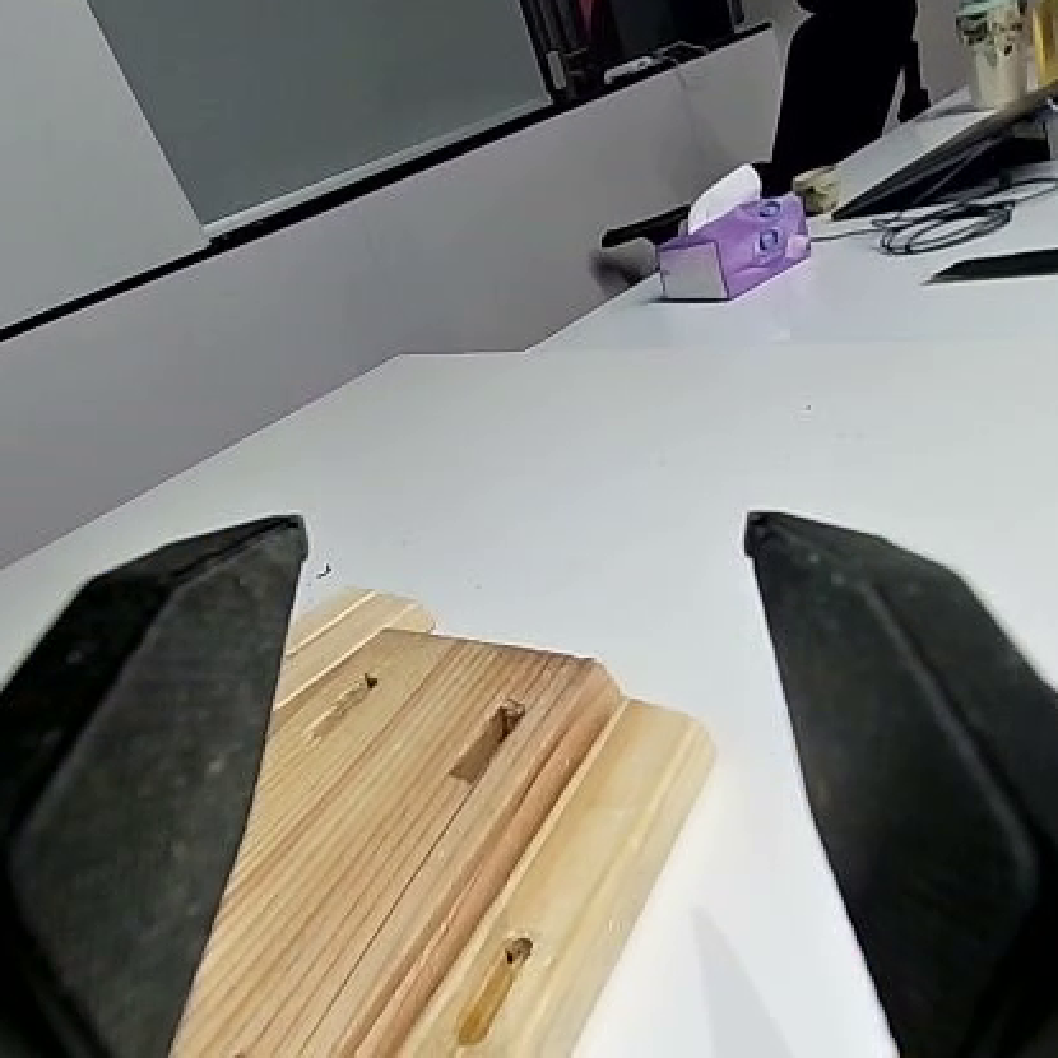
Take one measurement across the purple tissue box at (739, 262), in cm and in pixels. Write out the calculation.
Physical size: about 6.8 cm
Edge pixels: (718, 220), (751, 286)
Apparent size = sqrt((751 - 718)^2 + (286 - 220)^2) = 74 px
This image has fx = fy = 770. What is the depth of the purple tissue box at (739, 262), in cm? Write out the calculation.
Distance from the camera = focal length * physical size / apparent size = 770 * 6.8 / 74 = 70.8 cm
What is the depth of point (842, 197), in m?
0.901
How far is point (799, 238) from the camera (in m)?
0.744
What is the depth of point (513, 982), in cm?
20.4
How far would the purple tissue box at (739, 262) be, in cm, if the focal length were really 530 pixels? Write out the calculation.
Distance from the camera = focal length * physical size / apparent size = 530 * 6.8 / 74 = 48.7 cm
